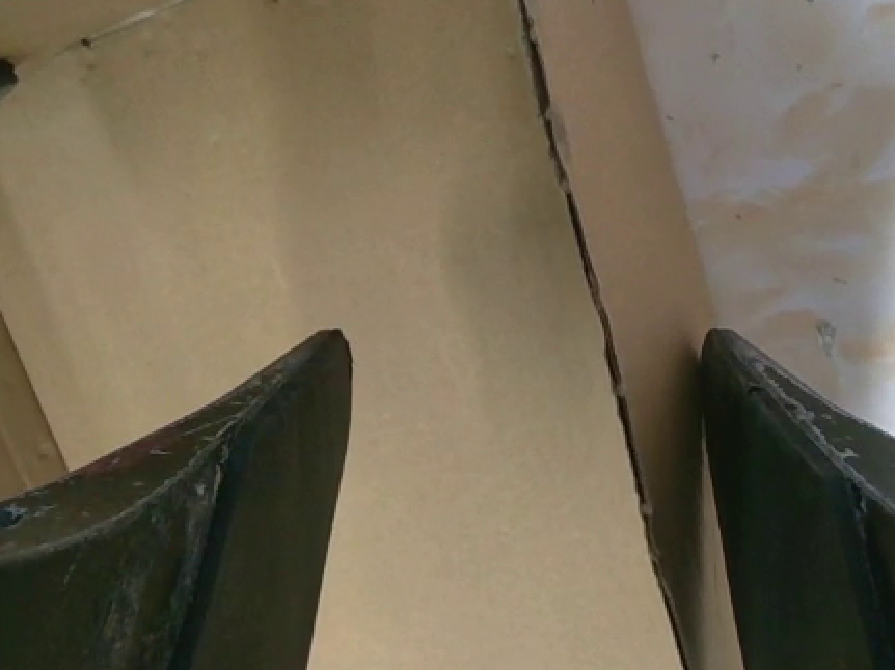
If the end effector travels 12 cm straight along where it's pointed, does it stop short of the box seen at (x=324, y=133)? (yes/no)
no
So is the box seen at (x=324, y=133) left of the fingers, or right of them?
left
